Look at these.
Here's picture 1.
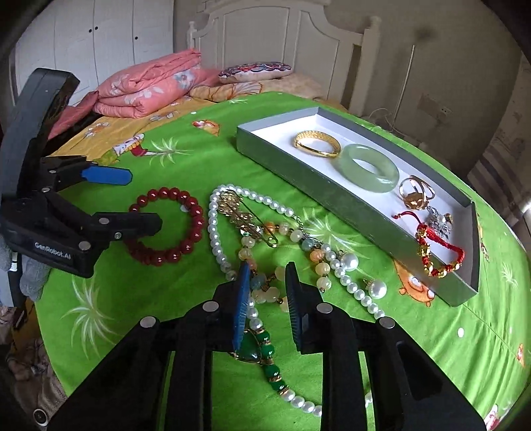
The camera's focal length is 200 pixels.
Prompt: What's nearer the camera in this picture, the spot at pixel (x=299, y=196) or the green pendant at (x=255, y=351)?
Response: green pendant at (x=255, y=351)

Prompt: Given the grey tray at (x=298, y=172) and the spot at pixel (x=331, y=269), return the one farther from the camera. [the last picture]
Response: grey tray at (x=298, y=172)

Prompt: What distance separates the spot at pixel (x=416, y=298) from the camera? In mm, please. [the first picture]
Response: 124

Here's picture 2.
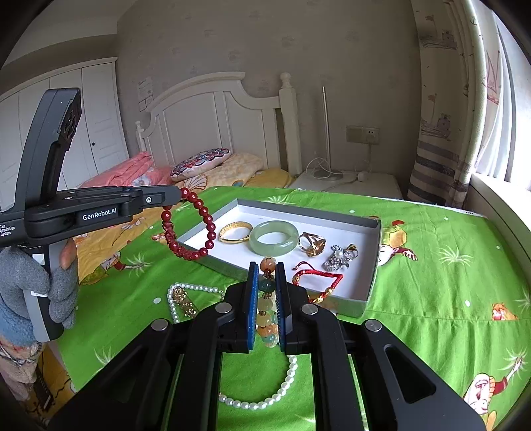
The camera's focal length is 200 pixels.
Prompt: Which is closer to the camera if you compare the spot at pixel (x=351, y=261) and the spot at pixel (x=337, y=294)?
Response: spot at pixel (x=337, y=294)

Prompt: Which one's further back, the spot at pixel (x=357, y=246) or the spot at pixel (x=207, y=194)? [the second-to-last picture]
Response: spot at pixel (x=207, y=194)

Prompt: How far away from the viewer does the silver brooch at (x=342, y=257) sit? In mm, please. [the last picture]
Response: 262

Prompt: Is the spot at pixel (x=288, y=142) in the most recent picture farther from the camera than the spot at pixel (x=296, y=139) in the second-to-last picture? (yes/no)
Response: yes

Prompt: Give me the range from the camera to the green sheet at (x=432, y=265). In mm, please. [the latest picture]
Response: 222

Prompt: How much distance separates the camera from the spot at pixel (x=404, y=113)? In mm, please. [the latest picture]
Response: 755

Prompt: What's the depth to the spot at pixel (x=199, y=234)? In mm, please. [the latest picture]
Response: 354

